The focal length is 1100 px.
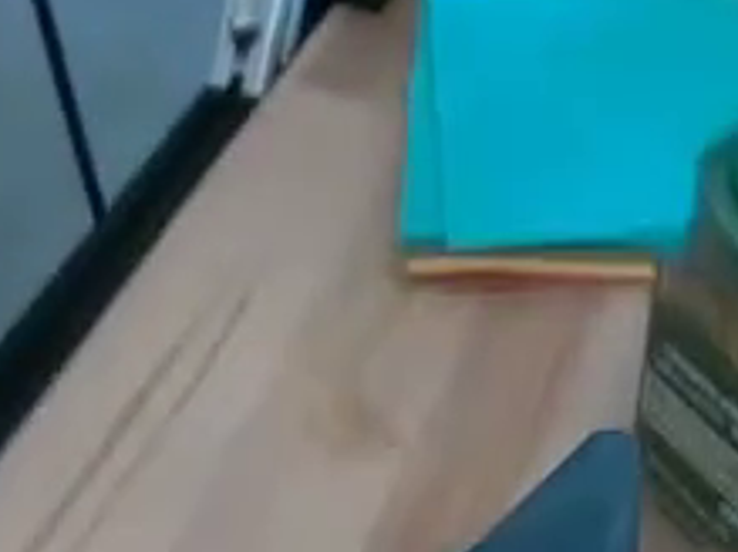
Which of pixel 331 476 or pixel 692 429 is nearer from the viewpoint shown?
pixel 692 429

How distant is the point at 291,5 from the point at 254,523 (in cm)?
18.5

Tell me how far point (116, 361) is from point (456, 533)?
0.348 ft

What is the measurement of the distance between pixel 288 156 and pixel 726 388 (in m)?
0.19

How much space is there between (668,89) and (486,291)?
92 millimetres

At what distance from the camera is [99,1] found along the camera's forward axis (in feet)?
5.05

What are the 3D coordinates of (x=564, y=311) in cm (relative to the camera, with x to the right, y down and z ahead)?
(5.7, 1.0, 30.9)

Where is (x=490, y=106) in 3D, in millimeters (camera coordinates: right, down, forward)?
(39, -53, 341)

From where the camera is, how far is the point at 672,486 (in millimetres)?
252

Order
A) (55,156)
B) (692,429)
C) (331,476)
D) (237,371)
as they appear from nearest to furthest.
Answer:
(692,429) → (331,476) → (237,371) → (55,156)

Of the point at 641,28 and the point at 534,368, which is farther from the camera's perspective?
the point at 641,28

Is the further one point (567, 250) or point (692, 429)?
point (567, 250)

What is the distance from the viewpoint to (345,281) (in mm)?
324

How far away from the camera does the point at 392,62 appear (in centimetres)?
38.5

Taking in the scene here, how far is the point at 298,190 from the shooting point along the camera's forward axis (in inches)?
13.75

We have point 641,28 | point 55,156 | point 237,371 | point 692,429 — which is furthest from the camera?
point 55,156

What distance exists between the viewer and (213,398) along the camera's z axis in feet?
0.99

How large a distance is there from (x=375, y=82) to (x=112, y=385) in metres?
0.14

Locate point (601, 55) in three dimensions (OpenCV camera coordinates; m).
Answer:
(0.077, -0.073, 0.352)

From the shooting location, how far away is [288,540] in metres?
0.27

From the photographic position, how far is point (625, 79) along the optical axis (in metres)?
0.34

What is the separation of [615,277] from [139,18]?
4.246 ft

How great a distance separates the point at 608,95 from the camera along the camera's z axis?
339mm
